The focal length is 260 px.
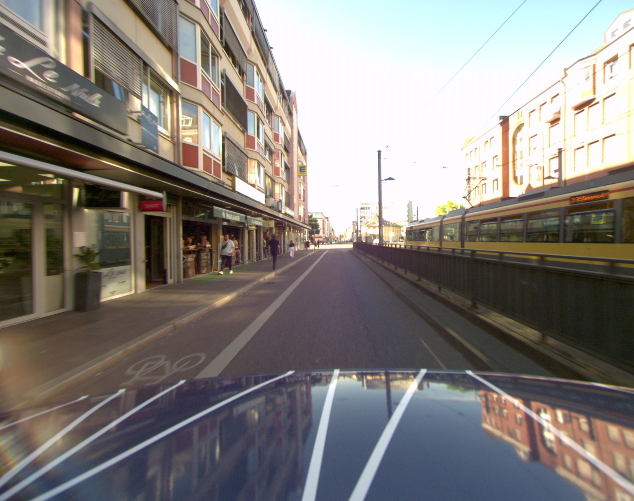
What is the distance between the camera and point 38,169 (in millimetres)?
5132

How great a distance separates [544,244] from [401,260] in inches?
230

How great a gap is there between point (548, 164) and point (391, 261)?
2701 centimetres

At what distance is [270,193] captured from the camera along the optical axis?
2198 centimetres

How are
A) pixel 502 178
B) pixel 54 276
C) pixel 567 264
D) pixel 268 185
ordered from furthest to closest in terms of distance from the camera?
pixel 502 178
pixel 268 185
pixel 567 264
pixel 54 276

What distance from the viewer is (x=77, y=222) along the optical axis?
5.88 meters

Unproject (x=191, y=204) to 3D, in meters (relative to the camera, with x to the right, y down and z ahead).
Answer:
(-4.49, -1.66, 9.63)

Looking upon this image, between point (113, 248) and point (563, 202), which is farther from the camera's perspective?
point (563, 202)

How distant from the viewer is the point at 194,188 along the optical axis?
8.18 meters

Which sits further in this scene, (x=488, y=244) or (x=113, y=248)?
(x=488, y=244)

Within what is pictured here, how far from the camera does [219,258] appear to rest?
11.7 meters

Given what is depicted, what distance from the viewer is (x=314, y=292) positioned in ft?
27.6

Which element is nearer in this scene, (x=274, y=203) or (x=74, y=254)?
(x=74, y=254)

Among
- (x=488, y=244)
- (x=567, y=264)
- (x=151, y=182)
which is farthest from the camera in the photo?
(x=488, y=244)

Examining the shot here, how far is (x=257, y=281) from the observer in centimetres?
1054

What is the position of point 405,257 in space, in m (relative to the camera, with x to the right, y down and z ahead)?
(2.93, 0.24, 8.15)

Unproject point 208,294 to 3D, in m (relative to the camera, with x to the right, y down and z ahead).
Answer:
(-3.24, 1.32, 8.12)

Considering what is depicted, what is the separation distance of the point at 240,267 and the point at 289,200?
587 inches

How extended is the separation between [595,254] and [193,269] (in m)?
13.8

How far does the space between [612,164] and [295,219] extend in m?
28.3

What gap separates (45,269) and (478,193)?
46496mm

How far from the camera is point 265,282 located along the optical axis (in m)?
10.8

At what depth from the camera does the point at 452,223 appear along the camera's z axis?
17071 millimetres
